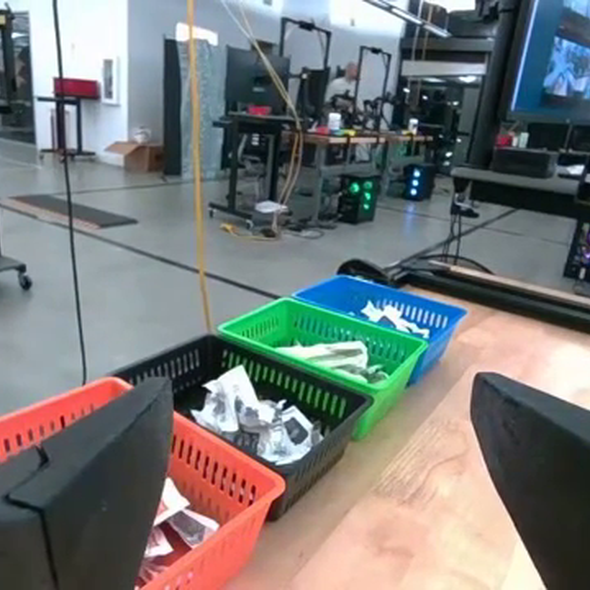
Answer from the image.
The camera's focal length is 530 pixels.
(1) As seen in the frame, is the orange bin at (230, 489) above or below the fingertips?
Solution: Below.
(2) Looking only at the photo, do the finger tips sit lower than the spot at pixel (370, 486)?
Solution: No.
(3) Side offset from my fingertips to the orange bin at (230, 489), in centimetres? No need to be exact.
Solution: Left: 3 centimetres.
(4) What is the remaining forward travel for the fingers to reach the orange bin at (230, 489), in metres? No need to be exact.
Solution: 0.14 metres.
